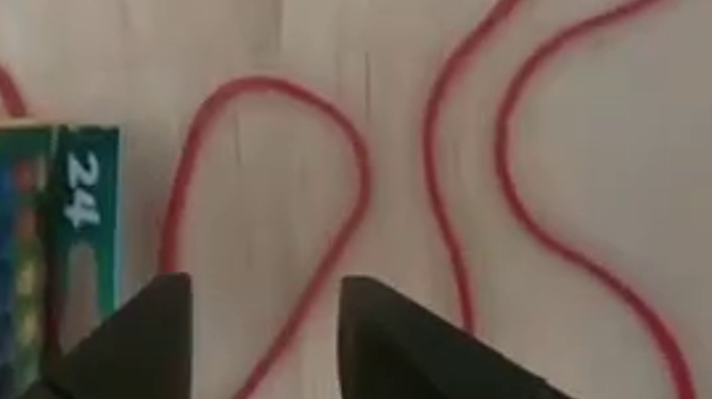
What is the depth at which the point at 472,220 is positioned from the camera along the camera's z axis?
5.90 inches

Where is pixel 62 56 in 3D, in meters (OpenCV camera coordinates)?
(-0.053, -0.026, 0.147)

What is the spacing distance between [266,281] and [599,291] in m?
0.06

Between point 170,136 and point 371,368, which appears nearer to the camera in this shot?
point 371,368

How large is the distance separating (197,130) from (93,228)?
0.082 feet

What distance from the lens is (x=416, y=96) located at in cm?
14.7

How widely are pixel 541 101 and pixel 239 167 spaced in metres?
0.05

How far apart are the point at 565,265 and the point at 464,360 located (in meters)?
0.07

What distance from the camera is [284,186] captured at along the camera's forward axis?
150 millimetres

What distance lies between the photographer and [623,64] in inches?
5.75

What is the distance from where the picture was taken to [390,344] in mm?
87

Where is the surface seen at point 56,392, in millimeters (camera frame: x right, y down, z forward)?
(-25, 16, 70)

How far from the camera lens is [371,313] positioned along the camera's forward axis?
9.5cm

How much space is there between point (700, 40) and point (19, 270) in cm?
11.2

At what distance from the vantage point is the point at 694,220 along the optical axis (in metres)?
0.15

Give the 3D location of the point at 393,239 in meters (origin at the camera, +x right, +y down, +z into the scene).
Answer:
(0.006, 0.007, 0.150)

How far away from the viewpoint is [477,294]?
151 millimetres

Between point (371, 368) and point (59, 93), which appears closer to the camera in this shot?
point (371, 368)

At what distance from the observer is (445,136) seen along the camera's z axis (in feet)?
0.49

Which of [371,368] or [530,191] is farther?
[530,191]
